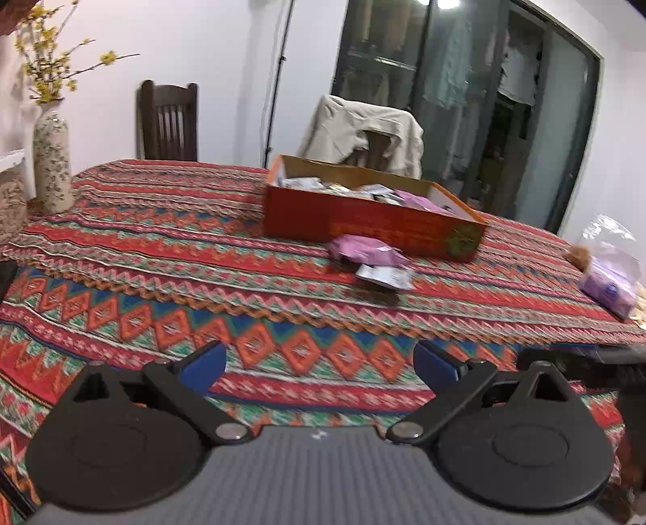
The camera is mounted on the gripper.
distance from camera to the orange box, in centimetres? approximately 37.1 centimetres
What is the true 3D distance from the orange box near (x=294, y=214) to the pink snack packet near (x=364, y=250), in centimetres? approximately 10.1 centimetres
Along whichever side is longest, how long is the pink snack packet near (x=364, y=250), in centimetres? approximately 9.3 centimetres
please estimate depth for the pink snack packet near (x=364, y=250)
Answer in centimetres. approximately 33.5 centimetres
